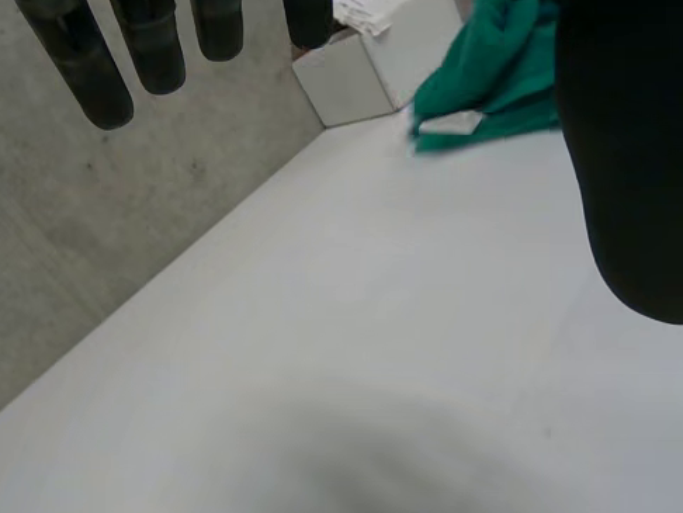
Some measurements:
closer to camera: the spot at x=516, y=311 or the spot at x=246, y=101?
The spot at x=516, y=311
Depth-wise, how much farther is the spot at x=522, y=256 than the spot at x=450, y=509?
~11.6 cm
How far apart, point to point, are the spot at x=450, y=509 and the spot at x=620, y=502?
~6.5 cm
Is the spot at x=620, y=502 at less than 30 cm from the camera? Answer yes or no.
Yes
Q: distance between the spot at x=522, y=256 and the spot at x=246, y=101?
~54.5 cm
Give the depth of the spot at x=63, y=214 relative to the camera.
~62.4 cm
Find the real distance, not the image one, between the spot at x=63, y=214 and the spot at x=516, y=311.
~52.9 cm
